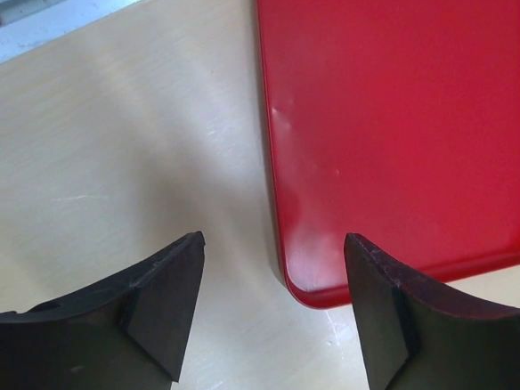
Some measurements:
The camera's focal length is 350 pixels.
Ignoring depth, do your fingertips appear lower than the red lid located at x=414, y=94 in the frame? yep
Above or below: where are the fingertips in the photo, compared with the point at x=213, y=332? above
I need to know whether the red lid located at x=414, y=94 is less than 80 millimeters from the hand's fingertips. nope
